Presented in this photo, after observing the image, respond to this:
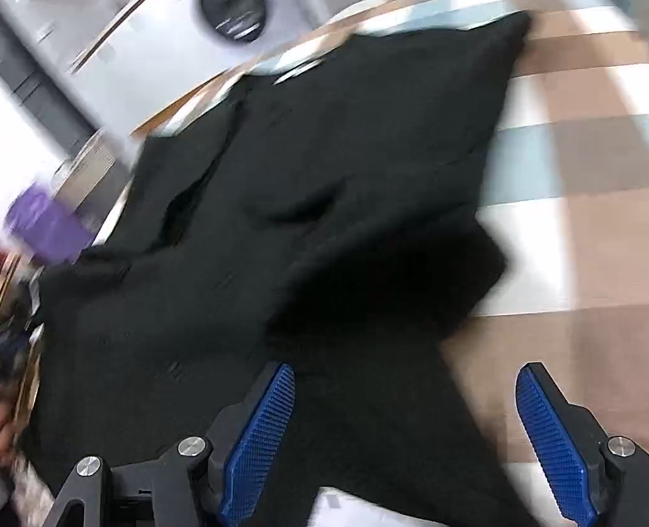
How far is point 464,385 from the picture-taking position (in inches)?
5.93

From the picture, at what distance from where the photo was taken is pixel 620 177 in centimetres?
16.0

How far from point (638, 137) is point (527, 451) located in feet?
0.629

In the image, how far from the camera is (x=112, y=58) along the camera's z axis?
7.848 feet

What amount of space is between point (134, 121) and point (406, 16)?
3.220 metres

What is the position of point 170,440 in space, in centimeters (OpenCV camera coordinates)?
(-10.3, 10.8, 21.3)

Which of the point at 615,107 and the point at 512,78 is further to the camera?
the point at 512,78

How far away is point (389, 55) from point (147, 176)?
1.090 feet

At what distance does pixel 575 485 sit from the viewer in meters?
0.057

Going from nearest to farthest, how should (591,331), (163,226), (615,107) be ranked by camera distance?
(591,331), (615,107), (163,226)

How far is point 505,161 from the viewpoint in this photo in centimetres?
20.6

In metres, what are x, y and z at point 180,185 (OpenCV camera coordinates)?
(-0.163, -0.085, 0.405)

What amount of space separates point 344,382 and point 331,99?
0.270 m

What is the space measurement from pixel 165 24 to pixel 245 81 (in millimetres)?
2362

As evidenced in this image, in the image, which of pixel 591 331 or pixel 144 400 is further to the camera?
pixel 144 400

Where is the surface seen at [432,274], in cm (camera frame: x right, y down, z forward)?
(5.2, 0.5, 18.2)

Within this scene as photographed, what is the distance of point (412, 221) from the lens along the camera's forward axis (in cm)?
16.9

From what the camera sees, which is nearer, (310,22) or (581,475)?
(581,475)

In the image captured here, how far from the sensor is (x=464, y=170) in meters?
0.193

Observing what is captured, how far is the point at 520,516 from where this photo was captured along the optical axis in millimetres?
108

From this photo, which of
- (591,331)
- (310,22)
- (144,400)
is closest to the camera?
(591,331)

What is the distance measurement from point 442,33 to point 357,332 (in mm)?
314

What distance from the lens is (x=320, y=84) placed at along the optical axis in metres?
0.379
